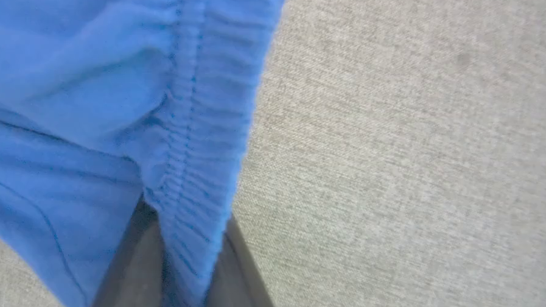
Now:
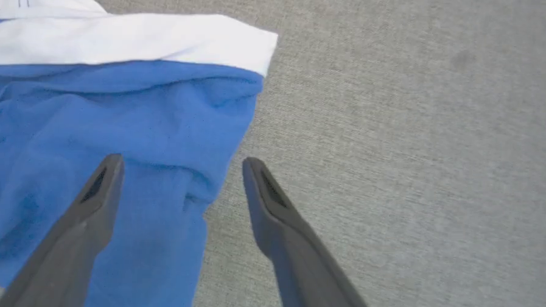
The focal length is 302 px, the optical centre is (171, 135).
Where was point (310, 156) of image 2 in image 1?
[267, 103]
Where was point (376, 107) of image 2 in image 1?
[355, 42]
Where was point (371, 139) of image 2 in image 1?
[345, 84]
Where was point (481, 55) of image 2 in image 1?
out of view
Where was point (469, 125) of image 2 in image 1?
[471, 68]
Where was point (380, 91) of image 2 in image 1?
[361, 22]
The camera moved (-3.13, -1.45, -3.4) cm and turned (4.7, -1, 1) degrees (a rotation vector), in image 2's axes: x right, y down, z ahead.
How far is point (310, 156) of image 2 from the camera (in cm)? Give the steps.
Same point in image 1: (267, 103)
Lens distortion: small
Without the rotation = (267, 103) rotated by (-4.7, 1, -1) degrees = (272, 126)
Shift in x = 272 - 310 = -38 px
Pixels from centre = 272 - 171 = 101 px
Depth = (focal length · move right - pixels from centre · move ahead) / shift = (302 · (-3.13) - 101 · (-3.4)) / (-38) = (-945.26 - (-343.4)) / (-38) = -601.86 / (-38) = 15.8 cm
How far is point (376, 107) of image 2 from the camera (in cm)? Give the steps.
Same point in image 1: (355, 42)
Lens distortion: small
Without the rotation = (355, 42) rotated by (-4.7, 1, -1) degrees = (357, 65)
Shift in y = 65 - 107 = -42 px
Pixels from centre = 65 - 135 = -70 px
Depth = (focal length · move down - pixels from centre · move ahead) / shift = (302 · (-1.45) - (-70) · (-3.4)) / (-42) = (-437.9 - 238) / (-42) = -675.9 / (-42) = 16.1 cm
